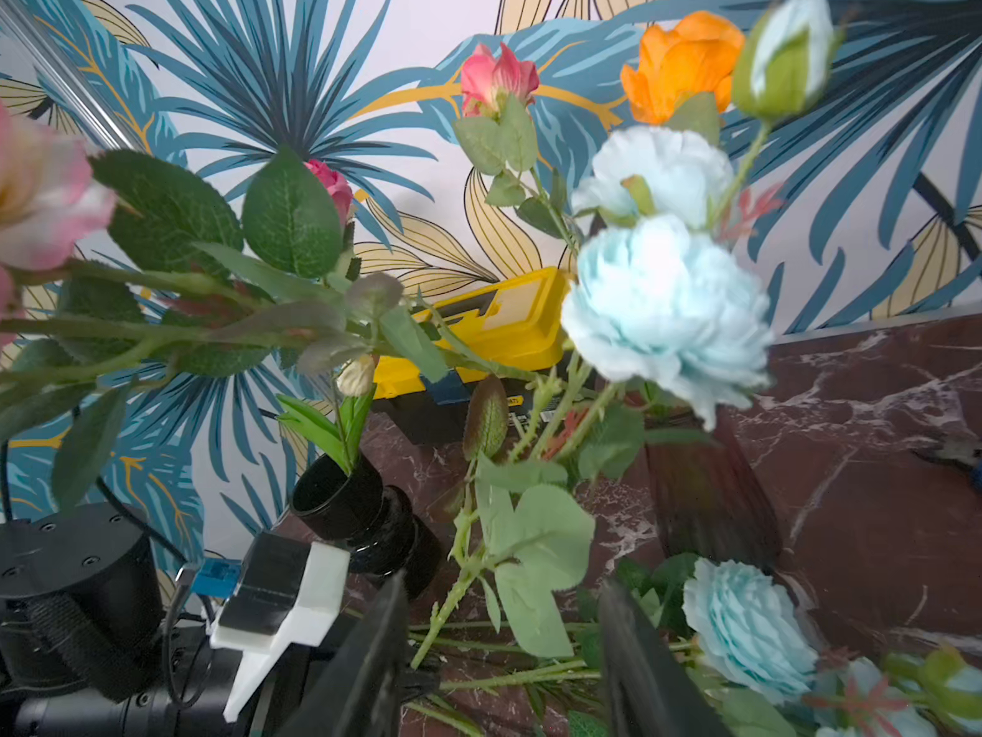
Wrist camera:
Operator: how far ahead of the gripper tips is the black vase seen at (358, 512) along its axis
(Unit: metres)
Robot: 0.281 metres
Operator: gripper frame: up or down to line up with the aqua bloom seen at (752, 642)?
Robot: down
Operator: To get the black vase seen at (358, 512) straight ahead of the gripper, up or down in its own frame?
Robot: down
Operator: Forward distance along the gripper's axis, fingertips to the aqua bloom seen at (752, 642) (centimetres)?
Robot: 7.8 centimetres
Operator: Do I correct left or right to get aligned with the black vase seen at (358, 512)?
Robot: left
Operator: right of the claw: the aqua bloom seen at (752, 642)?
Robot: yes
